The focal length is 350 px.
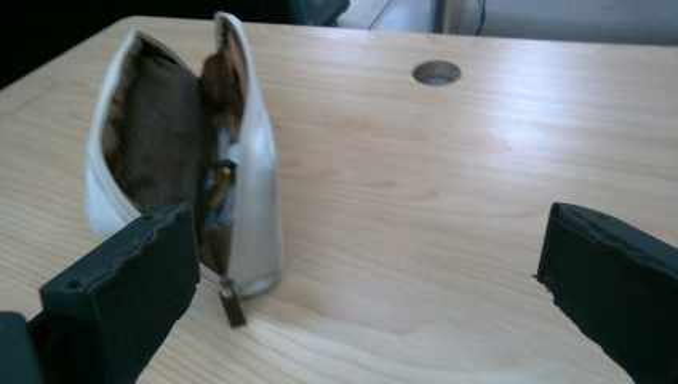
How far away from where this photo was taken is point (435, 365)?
184mm

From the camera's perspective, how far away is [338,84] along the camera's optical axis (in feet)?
1.224

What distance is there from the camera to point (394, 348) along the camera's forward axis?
0.632 feet

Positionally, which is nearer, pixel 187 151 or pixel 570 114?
pixel 187 151

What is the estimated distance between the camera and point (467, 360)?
18.3cm

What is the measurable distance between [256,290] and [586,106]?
0.310 m

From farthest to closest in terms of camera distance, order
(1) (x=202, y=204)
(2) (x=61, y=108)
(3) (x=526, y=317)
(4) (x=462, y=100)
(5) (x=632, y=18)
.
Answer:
1. (5) (x=632, y=18)
2. (2) (x=61, y=108)
3. (4) (x=462, y=100)
4. (1) (x=202, y=204)
5. (3) (x=526, y=317)

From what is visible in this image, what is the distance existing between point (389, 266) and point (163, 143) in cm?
16.6

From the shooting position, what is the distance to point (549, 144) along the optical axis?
0.276 meters

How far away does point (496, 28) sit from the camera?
167.9 cm

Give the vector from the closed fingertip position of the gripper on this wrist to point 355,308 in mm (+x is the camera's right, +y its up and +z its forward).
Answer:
(2, -64, 98)

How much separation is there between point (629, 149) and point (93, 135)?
13.85 inches

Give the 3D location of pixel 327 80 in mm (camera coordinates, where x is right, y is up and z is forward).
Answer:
(-12, 121, 381)

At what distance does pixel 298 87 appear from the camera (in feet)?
1.242

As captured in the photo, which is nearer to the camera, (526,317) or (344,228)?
(526,317)

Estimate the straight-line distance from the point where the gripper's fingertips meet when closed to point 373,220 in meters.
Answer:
0.140

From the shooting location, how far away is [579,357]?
0.177m

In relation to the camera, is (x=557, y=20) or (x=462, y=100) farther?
(x=557, y=20)

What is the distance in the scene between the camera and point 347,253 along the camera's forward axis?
23.6 cm

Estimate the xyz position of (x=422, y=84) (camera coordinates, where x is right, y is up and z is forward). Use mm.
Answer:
(86, 109, 353)

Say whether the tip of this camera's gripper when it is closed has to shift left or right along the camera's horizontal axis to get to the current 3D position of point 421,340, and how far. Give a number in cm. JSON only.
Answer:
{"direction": "right", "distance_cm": 3.8}

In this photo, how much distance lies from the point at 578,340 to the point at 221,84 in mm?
336

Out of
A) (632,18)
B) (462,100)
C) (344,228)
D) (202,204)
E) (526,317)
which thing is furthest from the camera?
(632,18)

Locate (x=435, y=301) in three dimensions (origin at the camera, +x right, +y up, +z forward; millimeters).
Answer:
(58, -65, 206)

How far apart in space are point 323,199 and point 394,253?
71mm

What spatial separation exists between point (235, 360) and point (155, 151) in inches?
5.24

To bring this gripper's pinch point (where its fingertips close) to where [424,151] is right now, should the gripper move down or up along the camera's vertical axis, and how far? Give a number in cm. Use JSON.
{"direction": "up", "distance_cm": 4.0}
